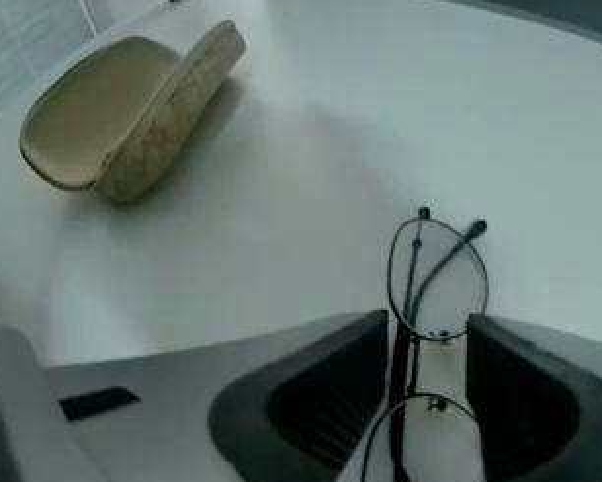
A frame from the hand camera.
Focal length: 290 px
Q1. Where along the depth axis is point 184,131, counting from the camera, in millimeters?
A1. 217 mm

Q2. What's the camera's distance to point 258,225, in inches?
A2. 7.1 in

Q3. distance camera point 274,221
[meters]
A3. 0.178 m

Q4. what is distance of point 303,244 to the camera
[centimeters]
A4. 16.6 cm

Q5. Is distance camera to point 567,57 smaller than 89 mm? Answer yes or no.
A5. no

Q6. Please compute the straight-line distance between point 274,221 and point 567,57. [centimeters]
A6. 30.6 cm

